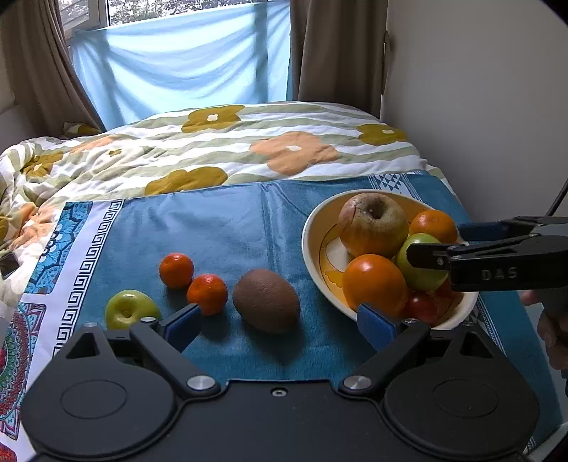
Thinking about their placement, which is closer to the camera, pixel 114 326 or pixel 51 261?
pixel 114 326

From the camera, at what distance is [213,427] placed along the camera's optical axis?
0.154 ft

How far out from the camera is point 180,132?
100.8 cm

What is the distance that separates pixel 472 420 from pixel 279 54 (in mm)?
1684

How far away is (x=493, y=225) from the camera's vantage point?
0.580 feet

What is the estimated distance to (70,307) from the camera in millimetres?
236

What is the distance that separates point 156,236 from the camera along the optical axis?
316mm

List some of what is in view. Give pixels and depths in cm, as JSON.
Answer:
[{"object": "blue cloth", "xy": [220, 231], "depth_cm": 32.1}, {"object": "flowered duvet", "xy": [249, 149], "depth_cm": 85.1}, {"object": "kiwi", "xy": [266, 300], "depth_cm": 21.7}, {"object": "small green apple", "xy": [130, 309], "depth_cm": 19.3}]

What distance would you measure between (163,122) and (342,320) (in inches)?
48.07

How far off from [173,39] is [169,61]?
0.455ft

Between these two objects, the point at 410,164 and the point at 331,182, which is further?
the point at 410,164

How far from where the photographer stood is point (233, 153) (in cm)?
81.5

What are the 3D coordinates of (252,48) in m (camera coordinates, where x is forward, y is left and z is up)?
(1.203, 0.156, 1.130)

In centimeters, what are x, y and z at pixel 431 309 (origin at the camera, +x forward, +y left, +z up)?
(21.0, -14.0, -5.8)

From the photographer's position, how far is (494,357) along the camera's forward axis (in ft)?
0.198

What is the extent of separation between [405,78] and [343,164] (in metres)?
0.731

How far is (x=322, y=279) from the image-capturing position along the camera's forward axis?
247 millimetres

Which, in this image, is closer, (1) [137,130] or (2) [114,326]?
(2) [114,326]
